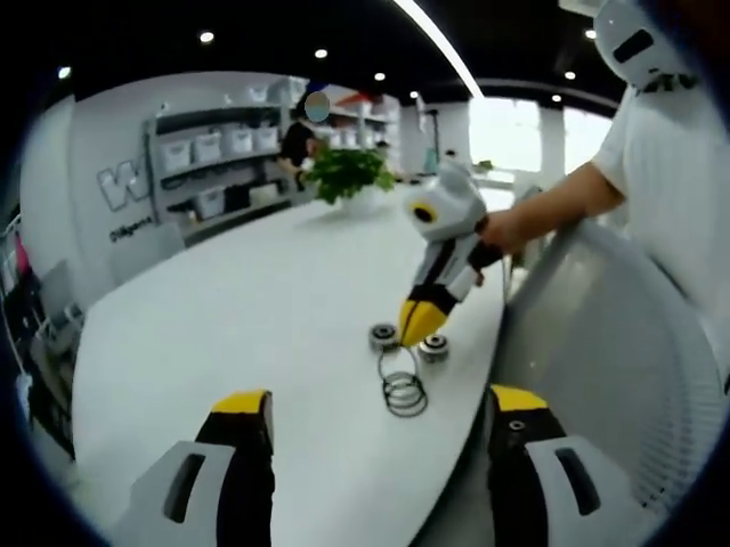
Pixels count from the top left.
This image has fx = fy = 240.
When you look at this photo, can you tell me which of the two, the spot at (483, 87) or the spot at (507, 351), is positioned farther away from the camera that took it?
Answer:
The spot at (483, 87).
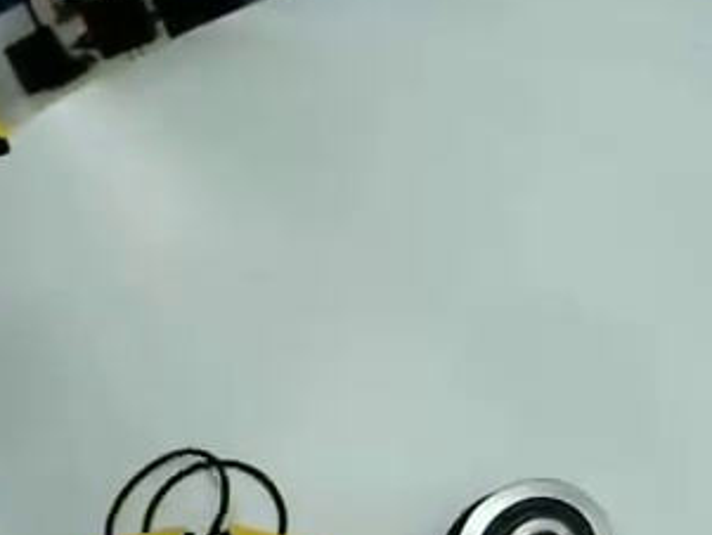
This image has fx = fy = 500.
When you look at this photo, can you tell me which of the two, the spot at (462, 465) or the spot at (211, 121), is positioned farther away from the camera that took it?
Answer:
The spot at (211, 121).
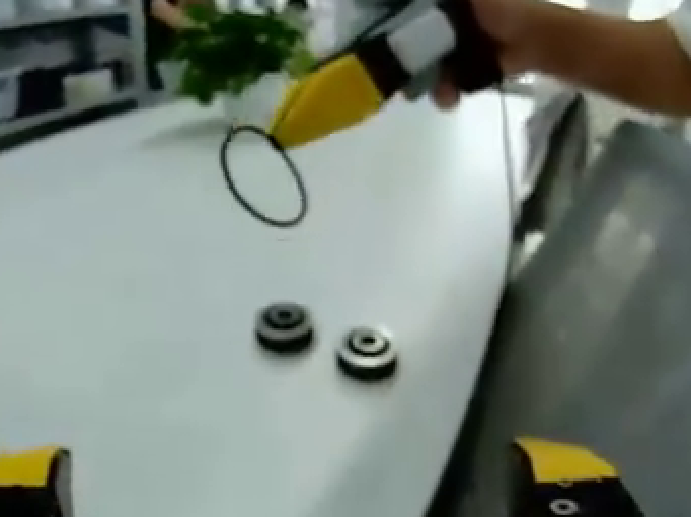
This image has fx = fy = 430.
When you look at this photo, can you tell me which of the two, the spot at (96, 311) or the spot at (124, 410), is positioned farther away from the camera that took it?
Answer:
The spot at (96, 311).
